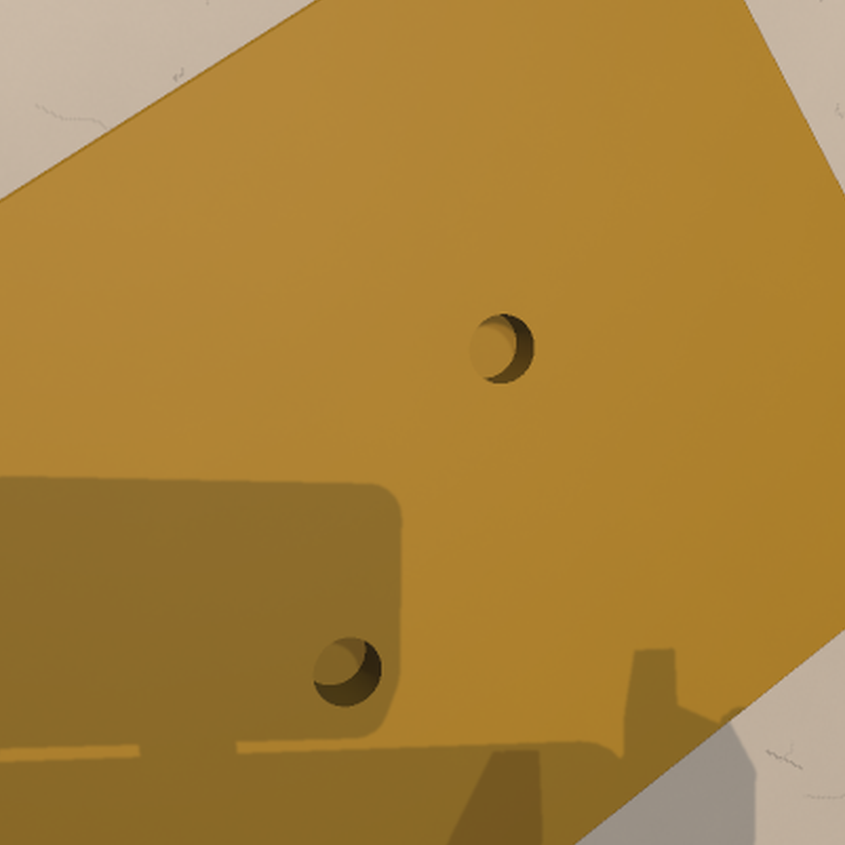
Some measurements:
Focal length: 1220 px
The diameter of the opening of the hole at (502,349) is 1.1 cm.
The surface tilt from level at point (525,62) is 0 deg.
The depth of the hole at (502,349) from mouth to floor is 0.7 cm.
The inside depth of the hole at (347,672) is 0.9 cm.
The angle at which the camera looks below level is 69 deg.
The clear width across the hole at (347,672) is 1.1 cm.
